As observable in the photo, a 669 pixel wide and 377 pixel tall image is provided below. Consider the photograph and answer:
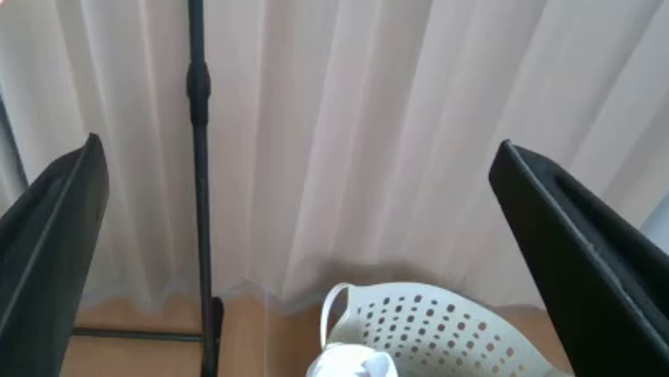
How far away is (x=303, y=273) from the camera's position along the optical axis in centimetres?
139.0

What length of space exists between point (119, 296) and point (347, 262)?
2.036 ft

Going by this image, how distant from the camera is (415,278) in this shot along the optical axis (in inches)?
57.93

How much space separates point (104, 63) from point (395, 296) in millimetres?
754

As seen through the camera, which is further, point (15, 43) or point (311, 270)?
point (311, 270)

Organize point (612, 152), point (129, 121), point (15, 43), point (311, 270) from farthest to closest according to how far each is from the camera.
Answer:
point (311, 270) → point (612, 152) → point (129, 121) → point (15, 43)

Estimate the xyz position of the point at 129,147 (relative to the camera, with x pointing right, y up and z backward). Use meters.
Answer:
(-0.410, 0.081, -1.036)

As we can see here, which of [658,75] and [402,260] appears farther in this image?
[402,260]

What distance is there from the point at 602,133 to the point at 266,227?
2.418 ft

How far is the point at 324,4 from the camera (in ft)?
2.838

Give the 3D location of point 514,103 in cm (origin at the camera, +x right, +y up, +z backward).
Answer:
(33.2, 15.9, -105.1)

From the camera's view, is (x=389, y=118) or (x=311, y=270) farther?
(x=311, y=270)

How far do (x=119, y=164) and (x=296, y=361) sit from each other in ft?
2.186

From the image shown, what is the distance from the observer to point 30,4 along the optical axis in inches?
32.68

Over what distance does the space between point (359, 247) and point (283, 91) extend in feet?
1.541

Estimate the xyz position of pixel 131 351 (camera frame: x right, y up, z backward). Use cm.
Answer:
(-50.6, -40.9, -128.9)

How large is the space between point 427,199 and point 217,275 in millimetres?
560

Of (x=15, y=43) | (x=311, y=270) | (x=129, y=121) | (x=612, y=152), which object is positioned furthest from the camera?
(x=311, y=270)

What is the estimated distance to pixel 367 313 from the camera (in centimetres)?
116.5

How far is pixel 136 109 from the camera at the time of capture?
1004 millimetres

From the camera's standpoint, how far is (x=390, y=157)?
3.621 ft

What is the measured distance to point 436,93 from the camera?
101.2 centimetres

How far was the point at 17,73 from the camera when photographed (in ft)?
2.887
